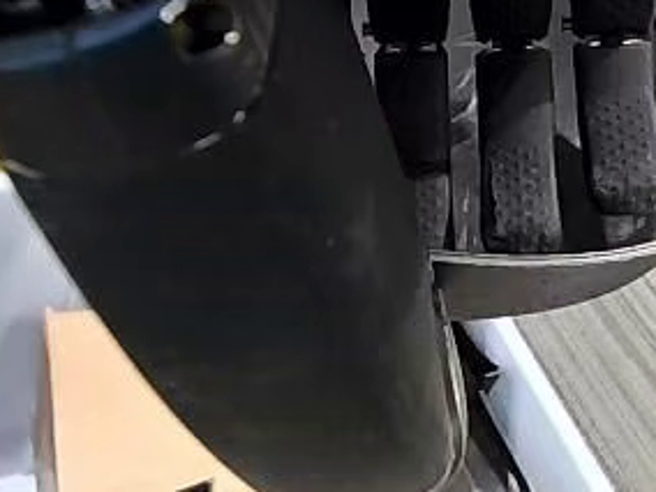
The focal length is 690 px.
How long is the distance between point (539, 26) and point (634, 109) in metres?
0.02

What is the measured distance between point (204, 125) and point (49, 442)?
0.52m

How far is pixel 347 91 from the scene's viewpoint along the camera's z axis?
0.07 meters

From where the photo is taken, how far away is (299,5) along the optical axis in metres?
0.06

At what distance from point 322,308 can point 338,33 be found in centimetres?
2.7

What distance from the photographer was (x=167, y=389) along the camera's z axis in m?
0.08

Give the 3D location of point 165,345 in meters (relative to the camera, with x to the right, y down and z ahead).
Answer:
(-0.016, 0.009, 0.076)

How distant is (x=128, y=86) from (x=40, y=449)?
0.56 m

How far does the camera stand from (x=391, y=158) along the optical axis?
7.7cm

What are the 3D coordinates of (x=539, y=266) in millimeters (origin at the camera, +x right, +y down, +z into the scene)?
(34, 3, 109)

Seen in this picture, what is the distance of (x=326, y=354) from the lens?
0.08 meters

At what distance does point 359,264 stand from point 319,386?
16mm

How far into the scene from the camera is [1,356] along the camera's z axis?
21.60 inches

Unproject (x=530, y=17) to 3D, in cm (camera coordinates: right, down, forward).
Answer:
(3.4, -3.9, 11.3)

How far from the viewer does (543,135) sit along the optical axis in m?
0.11

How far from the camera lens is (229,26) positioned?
0.178 feet

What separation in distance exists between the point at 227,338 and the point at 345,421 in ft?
0.07

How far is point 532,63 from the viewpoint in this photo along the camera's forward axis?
4.55 inches
